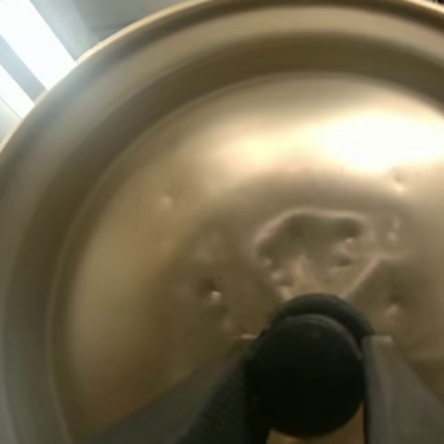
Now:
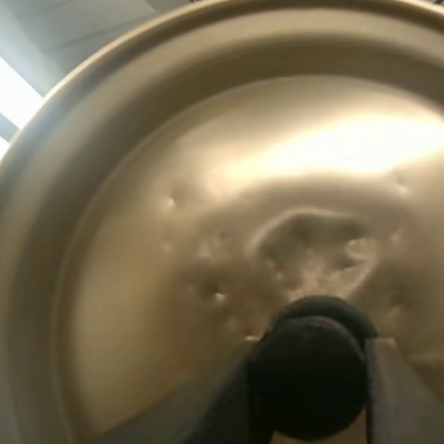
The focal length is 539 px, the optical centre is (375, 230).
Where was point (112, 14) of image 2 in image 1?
[162, 2]
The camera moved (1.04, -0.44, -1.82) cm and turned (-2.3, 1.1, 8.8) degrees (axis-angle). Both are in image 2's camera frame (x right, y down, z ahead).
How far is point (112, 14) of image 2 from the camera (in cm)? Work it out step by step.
Match in image 1: (162, 2)
Lens distortion: small
Corrected for the turn = (162, 2) rotated by (2.3, -1.1, -8.8) degrees = (111, 11)
Disparity in y = 11 - 14 = -3 px, too small to triangulate
Depth ≈ 237.7 cm
